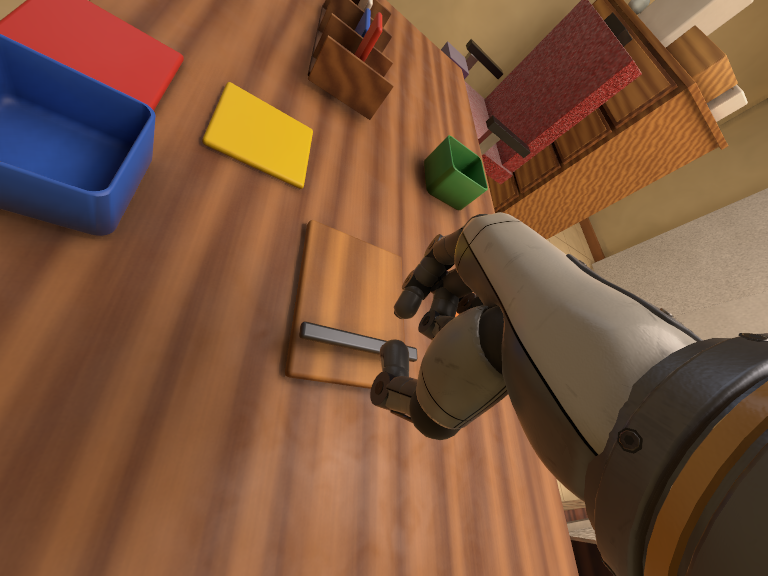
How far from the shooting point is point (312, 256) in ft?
0.99

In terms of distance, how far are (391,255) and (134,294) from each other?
24.1cm

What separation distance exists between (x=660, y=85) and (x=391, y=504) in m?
2.18

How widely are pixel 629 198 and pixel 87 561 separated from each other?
187.96 inches

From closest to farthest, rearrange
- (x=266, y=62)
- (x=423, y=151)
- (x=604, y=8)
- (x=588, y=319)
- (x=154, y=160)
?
1. (x=588, y=319)
2. (x=154, y=160)
3. (x=266, y=62)
4. (x=423, y=151)
5. (x=604, y=8)

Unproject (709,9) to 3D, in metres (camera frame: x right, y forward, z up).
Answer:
(1.679, 1.623, 1.437)

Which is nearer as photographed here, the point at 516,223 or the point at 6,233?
the point at 516,223

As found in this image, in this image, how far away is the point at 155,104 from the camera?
0.909ft

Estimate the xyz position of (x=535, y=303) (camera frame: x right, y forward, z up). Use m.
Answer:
(0.040, 0.083, -0.004)

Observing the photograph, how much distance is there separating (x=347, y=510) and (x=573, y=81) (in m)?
1.90

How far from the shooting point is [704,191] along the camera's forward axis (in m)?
3.12

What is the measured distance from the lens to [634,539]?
0.05m

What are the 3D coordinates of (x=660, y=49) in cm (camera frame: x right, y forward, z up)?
(140.5, 159.8, 121.2)

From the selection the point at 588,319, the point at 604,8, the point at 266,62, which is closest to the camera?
the point at 588,319

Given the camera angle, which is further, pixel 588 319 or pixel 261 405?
pixel 261 405

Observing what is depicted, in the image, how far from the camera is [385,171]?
1.492 feet

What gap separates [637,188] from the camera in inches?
78.66

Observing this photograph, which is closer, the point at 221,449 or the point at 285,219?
the point at 221,449

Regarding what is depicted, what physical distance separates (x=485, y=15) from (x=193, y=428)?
3191 millimetres

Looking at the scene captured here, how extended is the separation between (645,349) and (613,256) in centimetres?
408.3

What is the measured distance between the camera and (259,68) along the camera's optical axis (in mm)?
385

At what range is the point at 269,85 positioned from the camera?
38.4 centimetres

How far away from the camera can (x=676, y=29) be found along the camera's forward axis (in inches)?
67.07
